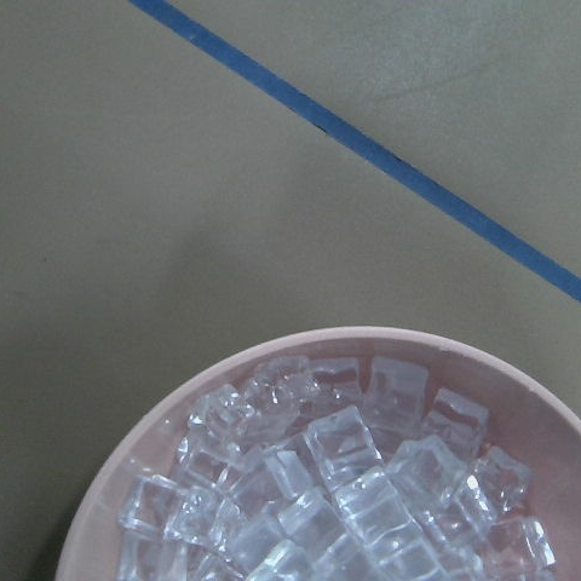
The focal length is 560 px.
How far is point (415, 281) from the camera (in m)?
0.28
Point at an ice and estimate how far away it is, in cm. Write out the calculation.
Pixel: (455, 418)
Opposite edges: (431, 410), (483, 438)
Apparent span = sqrt((483 - 431)**2 + (438 - 410)**2) = 59 px
Real span ~ 2.5 cm
Depth = focal length * real span / apparent span = 560 * 2.5 / 59 = 23.7 cm
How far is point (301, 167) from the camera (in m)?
0.28
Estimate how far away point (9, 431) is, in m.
0.28
